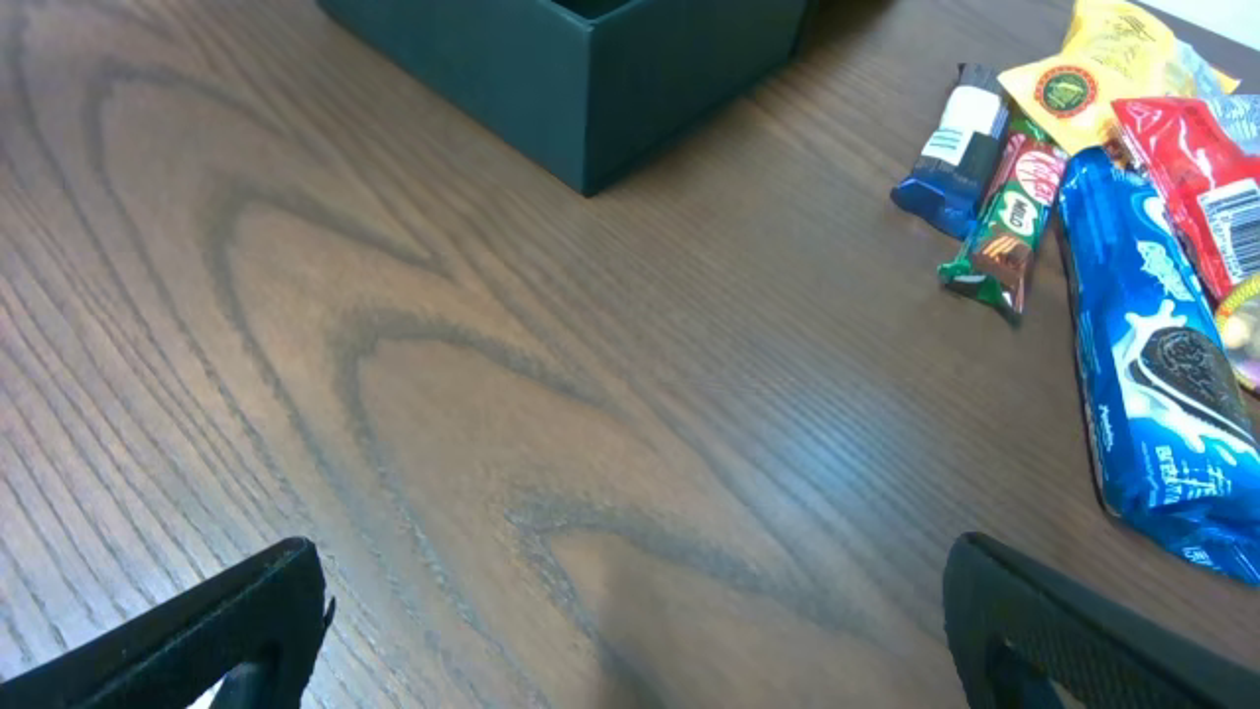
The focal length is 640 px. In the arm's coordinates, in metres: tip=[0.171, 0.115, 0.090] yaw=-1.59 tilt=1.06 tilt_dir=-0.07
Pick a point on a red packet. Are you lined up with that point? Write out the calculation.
Red packet: at (1205, 176)
Where the gripper would land if it went straight down: (591, 692)
Error right in the image ≈ 0.270 m
Error up in the image ≈ 0.208 m
Image right, in the arm's axes = (cos(yaw), sin(yaw)) = (cos(-1.59), sin(-1.59)) = (-0.019, -1.000)
Image up, in the arm's axes = (-sin(yaw), cos(yaw)) = (1.000, -0.019)
Move = error right × image right + error up × image up = 0.270 × (-0.019, -1.000) + 0.208 × (1.000, -0.019) = (0.203, -0.274) m
Goal = tip + move = (0.171, 0.115) + (0.203, -0.274) = (0.374, -0.159) m
Distance to move = √(0.203² + (-0.274)²) = 0.341 m
Lined up (within 0.02 m)? 0.341 ≥ 0.02, so no
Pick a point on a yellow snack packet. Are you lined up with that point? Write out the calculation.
Yellow snack packet: at (1123, 60)
Where the gripper would land if it went straight down: (591, 692)
Error right in the image ≈ 0.270 m
Error up in the image ≈ 0.297 m
Image right, in the arm's axes = (cos(yaw), sin(yaw)) = (cos(-1.59), sin(-1.59)) = (-0.019, -1.000)
Image up, in the arm's axes = (-sin(yaw), cos(yaw)) = (1.000, -0.019)
Move = error right × image right + error up × image up = 0.270 × (-0.019, -1.000) + 0.297 × (1.000, -0.019) = (0.292, -0.276) m
Goal = tip + move = (0.171, 0.115) + (0.292, -0.276) = (0.463, -0.161) m
Distance to move = √(0.292² + (-0.276)²) = 0.402 m
Lined up (within 0.02 m)? 0.402 ≥ 0.02, so no
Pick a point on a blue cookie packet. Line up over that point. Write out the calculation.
Blue cookie packet: at (1166, 412)
Where the gripper would land if it went straight down: (591, 692)
Error right in the image ≈ 0.182 m
Error up in the image ≈ 0.079 m
Image right, in the arm's axes = (cos(yaw), sin(yaw)) = (cos(-1.59), sin(-1.59)) = (-0.019, -1.000)
Image up, in the arm's axes = (-sin(yaw), cos(yaw)) = (1.000, -0.019)
Move = error right × image right + error up × image up = 0.182 × (-0.019, -1.000) + 0.079 × (1.000, -0.019) = (0.076, -0.184) m
Goal = tip + move = (0.171, 0.115) + (0.076, -0.184) = (0.247, -0.069) m
Distance to move = √(0.076² + (-0.184)²) = 0.199 m
Already lined up (within 0.02 m)? 0.199 ≥ 0.02, so no
